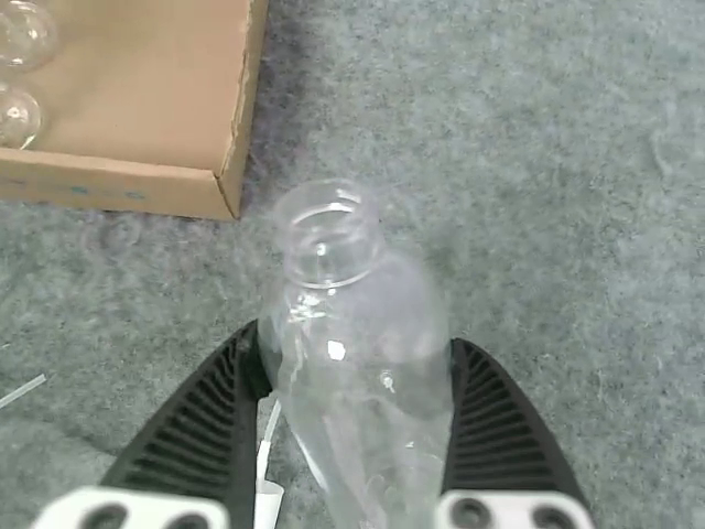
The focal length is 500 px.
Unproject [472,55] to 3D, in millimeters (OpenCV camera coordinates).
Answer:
(64, -124, 294)

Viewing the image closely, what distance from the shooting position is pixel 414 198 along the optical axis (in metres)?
0.264

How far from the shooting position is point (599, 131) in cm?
28.8

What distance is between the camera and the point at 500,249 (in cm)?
26.0

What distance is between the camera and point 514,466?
87mm

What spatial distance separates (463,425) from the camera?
0.098m

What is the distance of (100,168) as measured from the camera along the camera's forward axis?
0.189 meters

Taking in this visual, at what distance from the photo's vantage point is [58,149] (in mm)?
250

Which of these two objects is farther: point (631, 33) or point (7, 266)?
point (631, 33)

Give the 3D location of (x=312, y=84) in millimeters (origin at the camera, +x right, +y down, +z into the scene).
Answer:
(-29, -101, 277)

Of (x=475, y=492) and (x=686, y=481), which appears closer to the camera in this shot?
(x=475, y=492)

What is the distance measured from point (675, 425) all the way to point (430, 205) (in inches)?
6.38

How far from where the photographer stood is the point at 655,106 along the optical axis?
29.8 cm

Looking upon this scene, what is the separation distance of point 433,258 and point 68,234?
178 millimetres

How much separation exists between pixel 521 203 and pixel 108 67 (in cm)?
23.3

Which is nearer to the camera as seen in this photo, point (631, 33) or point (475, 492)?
point (475, 492)

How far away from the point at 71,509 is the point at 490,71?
291 mm
